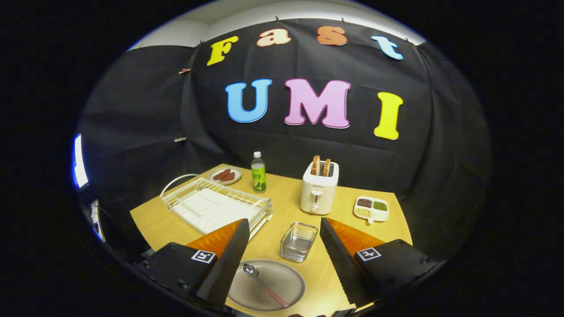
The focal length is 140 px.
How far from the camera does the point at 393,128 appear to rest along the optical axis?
58.3cm

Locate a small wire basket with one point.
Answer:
(298, 241)

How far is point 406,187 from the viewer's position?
2.205 feet

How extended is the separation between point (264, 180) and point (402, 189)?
84.2cm

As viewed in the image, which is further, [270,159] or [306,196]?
[270,159]

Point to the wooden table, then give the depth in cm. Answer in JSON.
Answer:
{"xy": [286, 198], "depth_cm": 60.9}

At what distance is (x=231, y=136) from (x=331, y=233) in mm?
910

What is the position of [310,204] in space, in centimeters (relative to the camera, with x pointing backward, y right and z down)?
(-48.2, 8.6, 16.0)

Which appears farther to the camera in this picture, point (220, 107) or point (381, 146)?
point (220, 107)

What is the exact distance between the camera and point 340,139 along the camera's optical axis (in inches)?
27.29

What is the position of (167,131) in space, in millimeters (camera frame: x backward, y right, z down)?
(-777, -884, -280)

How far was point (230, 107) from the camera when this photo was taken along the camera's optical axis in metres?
0.793

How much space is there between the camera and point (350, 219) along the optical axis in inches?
18.03

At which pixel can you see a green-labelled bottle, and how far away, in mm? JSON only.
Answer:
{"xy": [258, 172], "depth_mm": 600}

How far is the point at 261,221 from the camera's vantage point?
0.443m

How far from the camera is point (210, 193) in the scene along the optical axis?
59.3 cm

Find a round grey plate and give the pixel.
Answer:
[282, 281]

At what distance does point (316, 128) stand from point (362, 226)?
561mm

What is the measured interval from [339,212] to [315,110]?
1.809 ft

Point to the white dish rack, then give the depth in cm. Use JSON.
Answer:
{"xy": [216, 206], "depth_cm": 50.8}

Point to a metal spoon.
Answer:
(260,278)

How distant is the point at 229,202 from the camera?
540 mm

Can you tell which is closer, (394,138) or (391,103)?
(391,103)
